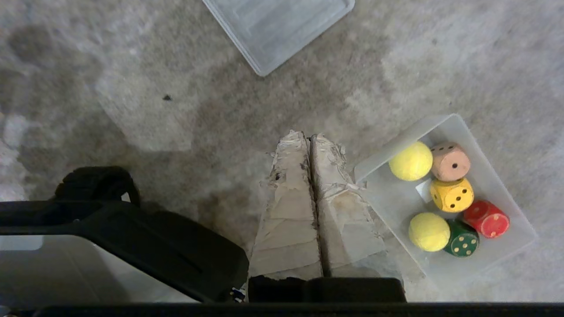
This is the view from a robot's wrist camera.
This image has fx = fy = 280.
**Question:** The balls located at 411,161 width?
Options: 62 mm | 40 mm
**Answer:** 62 mm

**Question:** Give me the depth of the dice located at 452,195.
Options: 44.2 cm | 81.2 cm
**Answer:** 44.2 cm

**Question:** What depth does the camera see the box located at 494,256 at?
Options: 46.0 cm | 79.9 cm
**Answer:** 46.0 cm

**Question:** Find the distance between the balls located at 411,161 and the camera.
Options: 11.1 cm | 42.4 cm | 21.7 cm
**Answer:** 42.4 cm

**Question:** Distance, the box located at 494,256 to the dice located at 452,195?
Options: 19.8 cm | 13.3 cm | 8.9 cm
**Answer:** 13.3 cm

